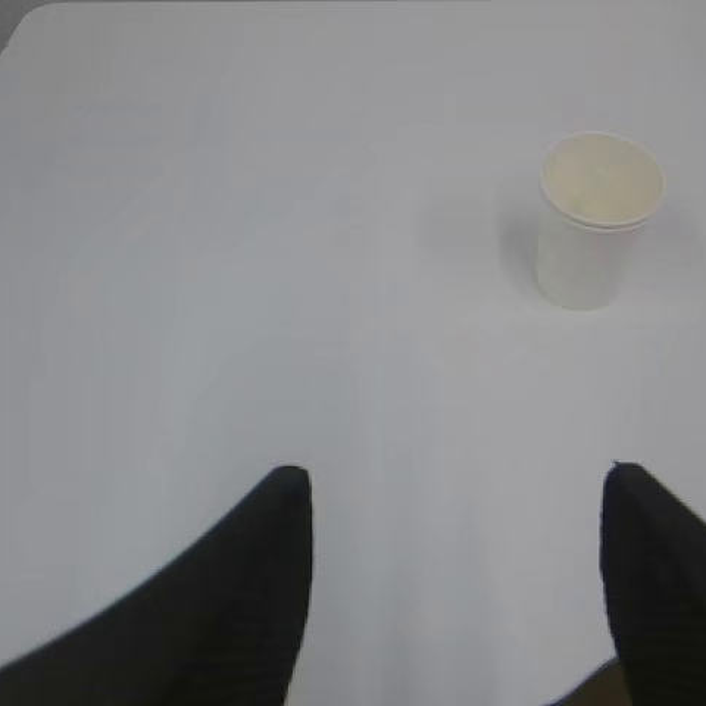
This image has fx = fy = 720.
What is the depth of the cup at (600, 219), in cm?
42.9
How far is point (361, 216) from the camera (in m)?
0.49
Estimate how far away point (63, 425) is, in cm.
38.8
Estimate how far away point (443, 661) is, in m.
0.32
